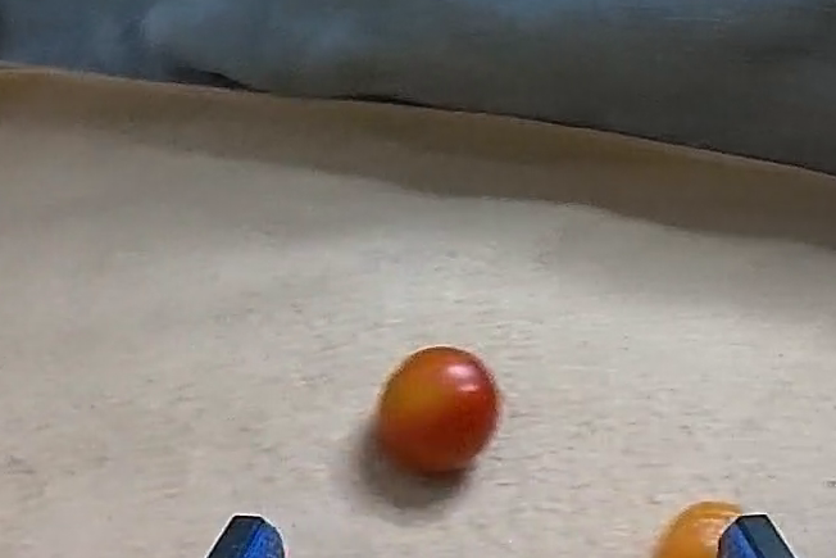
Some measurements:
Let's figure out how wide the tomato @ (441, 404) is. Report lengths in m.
Around 0.029m, I'd say.

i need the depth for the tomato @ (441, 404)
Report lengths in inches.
7.5in.

